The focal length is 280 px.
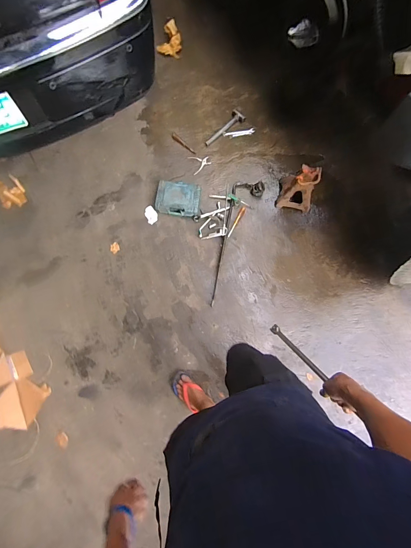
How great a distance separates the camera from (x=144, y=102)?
1708mm

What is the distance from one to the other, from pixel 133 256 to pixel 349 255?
3.840ft

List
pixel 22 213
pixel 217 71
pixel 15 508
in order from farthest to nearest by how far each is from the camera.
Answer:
1. pixel 217 71
2. pixel 22 213
3. pixel 15 508

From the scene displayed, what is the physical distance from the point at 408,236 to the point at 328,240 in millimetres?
431

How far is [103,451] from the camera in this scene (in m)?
1.230

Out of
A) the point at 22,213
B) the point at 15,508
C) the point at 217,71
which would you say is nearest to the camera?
the point at 15,508

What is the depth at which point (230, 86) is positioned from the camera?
5.618 feet

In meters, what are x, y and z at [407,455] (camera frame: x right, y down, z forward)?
(0.288, 0.258, 0.401)

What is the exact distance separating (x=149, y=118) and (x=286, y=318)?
1.396 metres

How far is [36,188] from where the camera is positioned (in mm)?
1509

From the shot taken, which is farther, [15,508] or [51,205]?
[51,205]

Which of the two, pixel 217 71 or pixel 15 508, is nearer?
pixel 15 508

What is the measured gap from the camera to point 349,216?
1529 mm

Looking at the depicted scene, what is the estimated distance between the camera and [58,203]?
1512 millimetres

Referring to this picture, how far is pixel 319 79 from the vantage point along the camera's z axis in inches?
60.33

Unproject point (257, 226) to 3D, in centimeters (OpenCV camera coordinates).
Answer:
(28.1, -25.5, 152.4)

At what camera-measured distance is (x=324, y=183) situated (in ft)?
5.180

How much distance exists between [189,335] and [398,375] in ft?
3.322

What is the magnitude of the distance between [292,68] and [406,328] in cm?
148.6

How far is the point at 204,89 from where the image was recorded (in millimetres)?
1669

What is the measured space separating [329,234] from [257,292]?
509mm

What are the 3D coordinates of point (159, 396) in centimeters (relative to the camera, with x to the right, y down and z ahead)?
(-21.2, 57.1, 130.7)

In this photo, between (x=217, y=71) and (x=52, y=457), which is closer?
(x=52, y=457)
